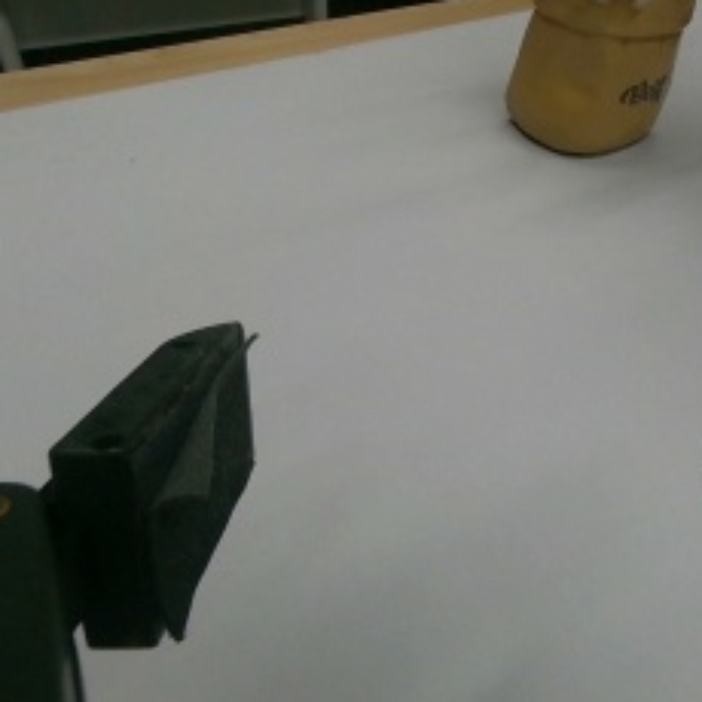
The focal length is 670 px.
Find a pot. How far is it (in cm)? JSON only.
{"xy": [596, 62], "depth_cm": 30.9}
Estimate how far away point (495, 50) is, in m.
0.442
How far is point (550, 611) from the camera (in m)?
0.166
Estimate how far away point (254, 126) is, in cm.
33.7
